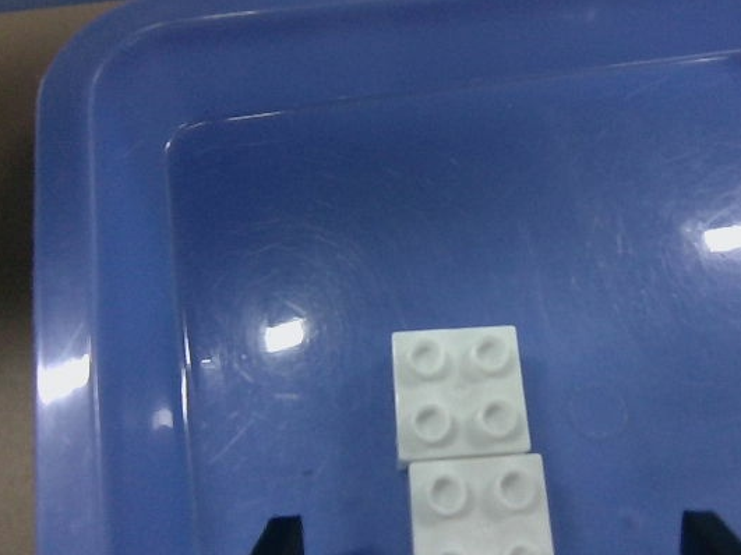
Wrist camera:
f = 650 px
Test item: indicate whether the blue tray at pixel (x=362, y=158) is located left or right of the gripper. Left
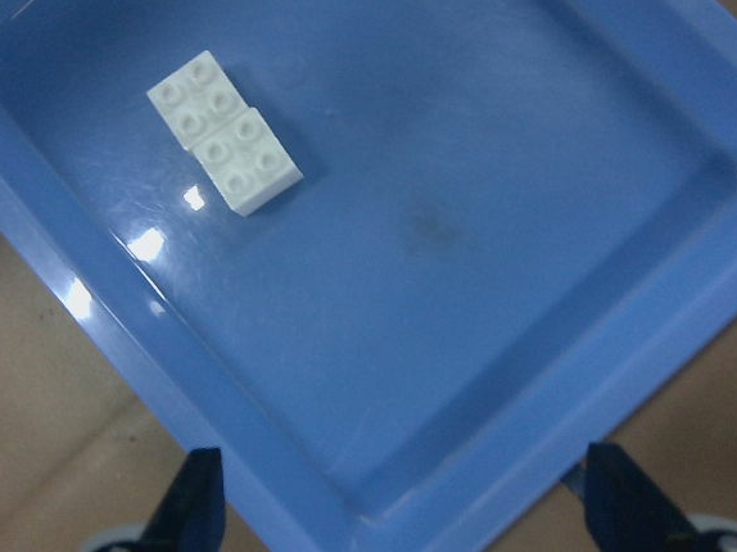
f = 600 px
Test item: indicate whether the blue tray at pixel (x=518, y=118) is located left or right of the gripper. Right
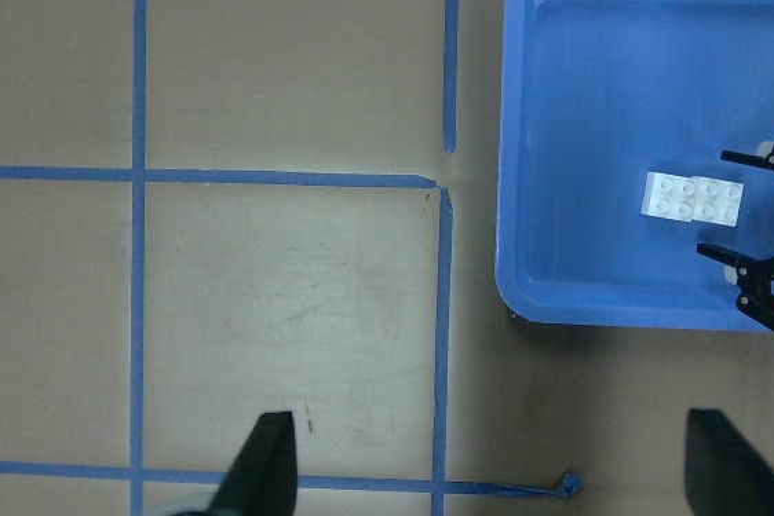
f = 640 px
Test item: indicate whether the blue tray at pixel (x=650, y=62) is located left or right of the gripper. Right
